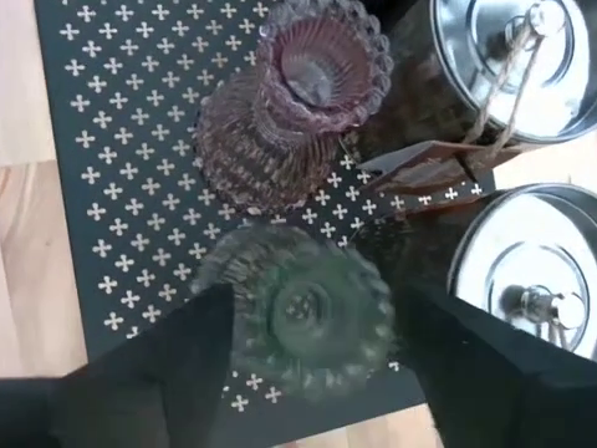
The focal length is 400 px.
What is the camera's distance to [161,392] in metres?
0.06

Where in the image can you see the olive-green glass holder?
(305, 311)

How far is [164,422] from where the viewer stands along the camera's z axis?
60 mm

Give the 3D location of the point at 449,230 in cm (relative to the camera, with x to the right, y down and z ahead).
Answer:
(4.8, 0.2, 12.9)

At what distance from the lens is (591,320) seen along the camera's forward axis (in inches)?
5.32

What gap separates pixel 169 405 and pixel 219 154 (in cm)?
12.7

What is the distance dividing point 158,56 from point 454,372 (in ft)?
0.58

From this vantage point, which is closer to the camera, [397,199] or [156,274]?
[156,274]

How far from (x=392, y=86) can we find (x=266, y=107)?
47mm

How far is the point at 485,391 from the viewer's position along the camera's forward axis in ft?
0.23

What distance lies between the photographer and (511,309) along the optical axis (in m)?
0.13

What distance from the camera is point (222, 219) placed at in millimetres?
187

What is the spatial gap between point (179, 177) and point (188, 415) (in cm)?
13.1

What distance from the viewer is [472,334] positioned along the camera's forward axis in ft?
0.24

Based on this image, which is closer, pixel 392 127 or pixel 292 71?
pixel 292 71

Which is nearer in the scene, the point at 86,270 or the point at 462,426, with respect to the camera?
the point at 462,426

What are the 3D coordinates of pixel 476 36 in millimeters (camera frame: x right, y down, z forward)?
(55, -58, 126)

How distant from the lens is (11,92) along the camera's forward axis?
0.29 metres
